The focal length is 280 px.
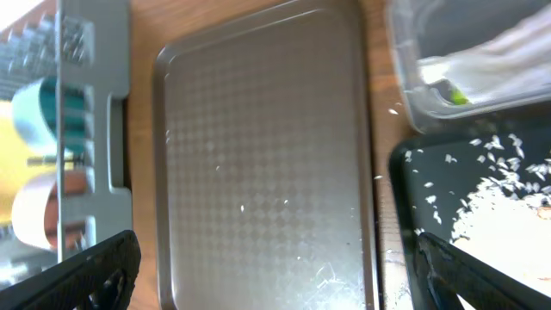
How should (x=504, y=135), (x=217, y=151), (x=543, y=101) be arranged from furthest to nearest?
(x=217, y=151)
(x=504, y=135)
(x=543, y=101)

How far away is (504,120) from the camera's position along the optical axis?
0.716 ft

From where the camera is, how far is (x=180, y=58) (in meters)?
0.399

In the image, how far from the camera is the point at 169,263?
1.314ft

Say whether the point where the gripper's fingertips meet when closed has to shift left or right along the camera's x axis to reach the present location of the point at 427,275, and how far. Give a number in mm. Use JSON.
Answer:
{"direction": "right", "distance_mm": 47}

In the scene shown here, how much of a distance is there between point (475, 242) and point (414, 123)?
4.45 inches

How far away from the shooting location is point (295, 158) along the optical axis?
313mm

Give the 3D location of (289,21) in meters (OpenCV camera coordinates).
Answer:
(0.019, -0.152, 0.321)

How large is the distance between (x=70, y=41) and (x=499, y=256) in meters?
0.547

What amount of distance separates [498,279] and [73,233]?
17.88 inches

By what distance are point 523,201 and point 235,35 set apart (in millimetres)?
339

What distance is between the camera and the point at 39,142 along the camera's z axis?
1.214ft

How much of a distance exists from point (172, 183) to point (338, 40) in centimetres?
28.9

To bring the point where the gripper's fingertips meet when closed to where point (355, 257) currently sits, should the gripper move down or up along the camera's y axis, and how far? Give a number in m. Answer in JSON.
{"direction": "down", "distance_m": 0.070}

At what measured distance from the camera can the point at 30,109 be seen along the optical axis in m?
0.356

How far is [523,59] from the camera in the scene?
19.6 cm

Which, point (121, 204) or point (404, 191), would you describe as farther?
point (121, 204)

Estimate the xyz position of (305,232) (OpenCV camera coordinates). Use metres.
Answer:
(0.035, 0.087, 0.306)

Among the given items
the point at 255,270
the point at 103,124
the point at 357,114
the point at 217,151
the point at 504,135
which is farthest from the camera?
the point at 103,124

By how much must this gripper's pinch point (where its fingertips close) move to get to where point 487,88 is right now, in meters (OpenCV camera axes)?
(0.155, -0.082, 0.104)

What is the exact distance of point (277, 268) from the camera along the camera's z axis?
321 millimetres

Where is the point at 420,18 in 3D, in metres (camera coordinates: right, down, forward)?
(0.137, -0.125, 0.257)

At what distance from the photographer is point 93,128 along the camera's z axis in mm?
402

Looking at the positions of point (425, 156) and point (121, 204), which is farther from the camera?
point (121, 204)

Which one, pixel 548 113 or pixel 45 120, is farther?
pixel 45 120

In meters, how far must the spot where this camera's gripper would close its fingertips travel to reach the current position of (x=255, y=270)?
0.263

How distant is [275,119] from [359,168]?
0.110 m
